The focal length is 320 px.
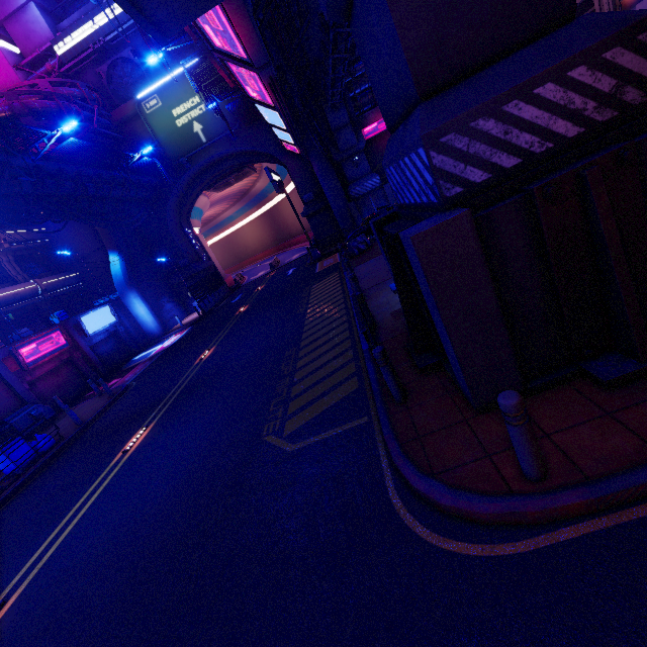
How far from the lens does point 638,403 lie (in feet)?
12.0

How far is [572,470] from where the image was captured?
335 cm

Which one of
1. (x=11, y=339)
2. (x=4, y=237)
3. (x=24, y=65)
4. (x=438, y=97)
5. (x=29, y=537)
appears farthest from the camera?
(x=24, y=65)

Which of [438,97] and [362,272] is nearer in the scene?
[438,97]

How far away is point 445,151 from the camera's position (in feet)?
13.0

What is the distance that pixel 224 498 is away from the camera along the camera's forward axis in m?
5.77

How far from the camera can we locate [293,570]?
13.1 ft

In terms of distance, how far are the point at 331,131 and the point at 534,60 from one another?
26.7 meters

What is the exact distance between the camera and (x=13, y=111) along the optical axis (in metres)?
21.0

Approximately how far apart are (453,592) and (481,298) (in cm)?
311

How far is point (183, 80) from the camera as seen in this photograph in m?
27.3

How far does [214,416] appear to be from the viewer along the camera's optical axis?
912 cm

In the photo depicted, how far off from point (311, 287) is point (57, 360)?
58.8 feet

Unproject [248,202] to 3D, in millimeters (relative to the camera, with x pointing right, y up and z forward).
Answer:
(-13670, 21928, 58719)

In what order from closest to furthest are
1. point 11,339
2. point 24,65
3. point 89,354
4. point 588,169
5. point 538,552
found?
point 538,552, point 588,169, point 11,339, point 89,354, point 24,65

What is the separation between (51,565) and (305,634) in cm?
625

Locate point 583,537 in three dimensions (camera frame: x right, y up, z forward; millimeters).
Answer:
(2405, -1975, 2988)

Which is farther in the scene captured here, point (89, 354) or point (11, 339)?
point (89, 354)

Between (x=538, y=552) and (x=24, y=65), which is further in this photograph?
(x=24, y=65)

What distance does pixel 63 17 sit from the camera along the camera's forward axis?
100 ft

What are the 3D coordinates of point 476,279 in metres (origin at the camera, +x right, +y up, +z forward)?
(1.87, 0.54, 3.96)

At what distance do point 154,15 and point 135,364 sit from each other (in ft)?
72.7

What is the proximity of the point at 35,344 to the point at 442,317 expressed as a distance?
24.7 m
